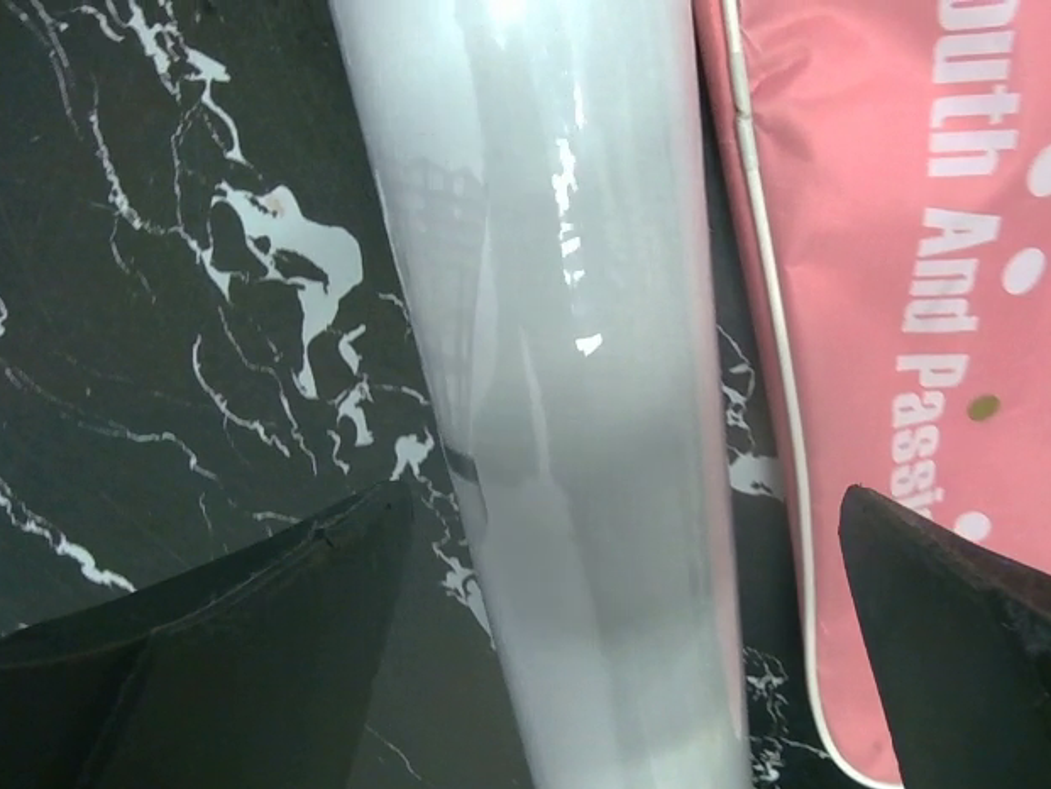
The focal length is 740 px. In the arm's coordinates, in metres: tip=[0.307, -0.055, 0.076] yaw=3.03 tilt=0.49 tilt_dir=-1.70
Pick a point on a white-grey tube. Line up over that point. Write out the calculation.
White-grey tube: pixel (525, 97)
Where the gripper would land: (624, 484)
Gap right in the picture ≈ -0.017 m
Gap up in the picture ≈ 0.076 m
Picture right, in the arm's axes = (cos(yaw), sin(yaw)) = (cos(3.03), sin(3.03)) = (-0.994, 0.111)
Picture up, in the arm's axes = (-sin(yaw), cos(yaw)) = (-0.111, -0.994)
Move = gap right * picture right + gap up * picture up = -0.017 * (-0.994, 0.111) + 0.076 * (-0.111, -0.994) = (0.008, -0.077) m
Target = tip + move = (0.307, -0.055) + (0.008, -0.077) = (0.315, -0.132) m
Length of the move = sqrt(0.008^2 + (-0.077)^2) = 0.077 m
Lined up already (within 0.02 m)? 0.077 >= 0.02, so no
